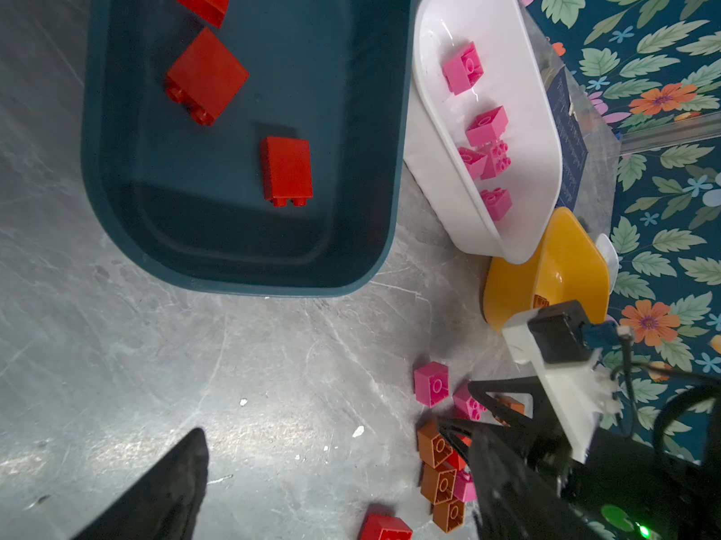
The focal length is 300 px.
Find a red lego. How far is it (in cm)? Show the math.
Position in the image: (207, 75)
Edge pixels: (184, 104), (229, 52)
Size in pixels = √((229 - 184)² + (104 - 52)²) = 69 px
Physical size ≈ 4.1 cm
Depth = focal length · physical size / size in pixels = 300 · 4.1 / 69 = 17.8 cm
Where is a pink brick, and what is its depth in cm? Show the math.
Position in the image: (433, 375)
Edge pixels: (430, 363), (433, 406)
Size in pixels = √((433 - 430)² + (406 - 363)²) = 43 px
Physical size ≈ 4.2 cm
Depth = focal length · physical size / size in pixels = 300 · 4.2 / 43 = 29.3 cm
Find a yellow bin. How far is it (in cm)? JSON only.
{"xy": [565, 272], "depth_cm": 48.4}
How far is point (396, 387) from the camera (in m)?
0.305
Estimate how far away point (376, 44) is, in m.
0.221
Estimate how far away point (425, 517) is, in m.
0.341
